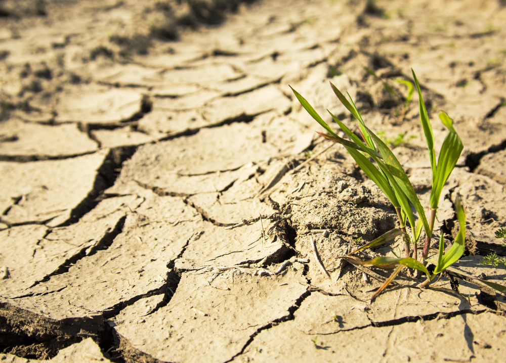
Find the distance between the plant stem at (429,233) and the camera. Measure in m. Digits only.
0.255

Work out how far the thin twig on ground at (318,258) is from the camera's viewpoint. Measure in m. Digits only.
0.290

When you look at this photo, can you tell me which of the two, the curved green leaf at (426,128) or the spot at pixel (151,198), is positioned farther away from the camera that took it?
spot at pixel (151,198)

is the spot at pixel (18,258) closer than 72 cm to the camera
yes

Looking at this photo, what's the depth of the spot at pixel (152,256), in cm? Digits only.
32.2

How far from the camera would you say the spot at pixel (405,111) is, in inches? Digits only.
17.1

